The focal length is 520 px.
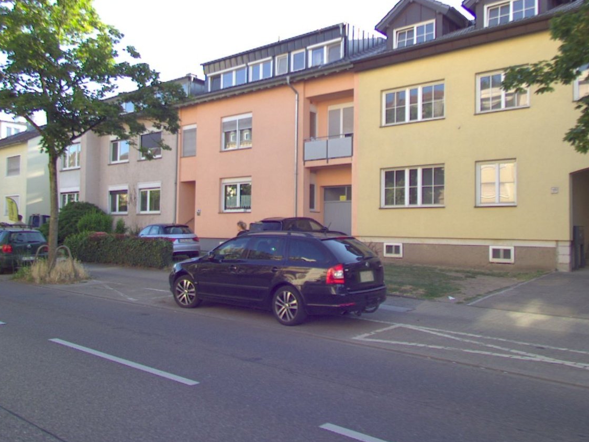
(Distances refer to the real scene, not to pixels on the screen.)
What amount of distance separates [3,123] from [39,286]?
49.8 m

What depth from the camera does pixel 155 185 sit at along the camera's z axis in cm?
2937

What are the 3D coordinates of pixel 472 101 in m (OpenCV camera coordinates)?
(6.06, -3.99, 18.06)

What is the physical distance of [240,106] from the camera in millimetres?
24986

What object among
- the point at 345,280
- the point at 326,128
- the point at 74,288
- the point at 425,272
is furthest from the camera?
the point at 326,128

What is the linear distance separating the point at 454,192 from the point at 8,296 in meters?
14.1

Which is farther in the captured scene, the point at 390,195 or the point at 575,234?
the point at 390,195

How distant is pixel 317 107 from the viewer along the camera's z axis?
23542mm

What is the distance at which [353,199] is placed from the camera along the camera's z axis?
68.8ft

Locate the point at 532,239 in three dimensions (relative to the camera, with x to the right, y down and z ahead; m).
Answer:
(7.52, 0.55, 16.95)

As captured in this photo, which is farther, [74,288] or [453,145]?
[453,145]

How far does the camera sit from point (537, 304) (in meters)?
10.5

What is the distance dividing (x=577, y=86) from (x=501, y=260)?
5681 mm

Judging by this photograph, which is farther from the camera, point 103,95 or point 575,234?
point 575,234

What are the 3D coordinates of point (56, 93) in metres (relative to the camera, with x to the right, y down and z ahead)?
(-6.41, -3.34, 13.73)

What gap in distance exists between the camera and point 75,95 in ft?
39.4

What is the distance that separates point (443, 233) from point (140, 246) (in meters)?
10.5

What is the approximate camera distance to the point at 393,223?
65.0 ft

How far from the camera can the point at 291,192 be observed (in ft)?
75.3

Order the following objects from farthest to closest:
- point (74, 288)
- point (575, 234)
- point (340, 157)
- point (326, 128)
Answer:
point (326, 128) > point (340, 157) > point (575, 234) > point (74, 288)

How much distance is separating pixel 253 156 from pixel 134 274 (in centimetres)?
1011

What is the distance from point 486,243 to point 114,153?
987 inches

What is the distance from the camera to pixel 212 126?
26.2 metres
